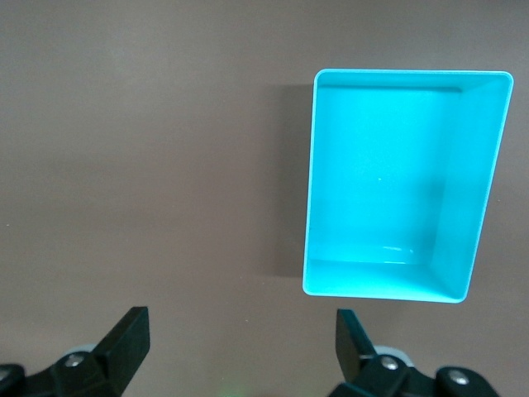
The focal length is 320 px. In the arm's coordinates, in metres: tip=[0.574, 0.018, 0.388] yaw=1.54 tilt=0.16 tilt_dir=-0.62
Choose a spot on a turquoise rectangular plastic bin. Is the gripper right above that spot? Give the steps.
Turquoise rectangular plastic bin: at (405, 148)
Where the gripper would land: (278, 178)
Gap right in the image ≈ 0.205 m
Gap up in the image ≈ 0.050 m
Image right, in the arm's axes = (cos(yaw), sin(yaw)) = (cos(1.54), sin(1.54)) = (0.031, 1.000)
Image up, in the arm's axes = (-sin(yaw), cos(yaw)) = (-1.000, 0.031)
Move = gap right × image right + gap up × image up = 0.205 × (0.031, 1.000) + 0.050 × (-1.000, 0.031) = (-0.044, 0.207) m
Goal = tip + move = (0.574, 0.018) + (-0.044, 0.207) = (0.530, 0.225) m
Distance to move = √((-0.044)² + 0.207²) = 0.212 m
Lined up (within 0.02 m)? 0.212 ≥ 0.02, so no
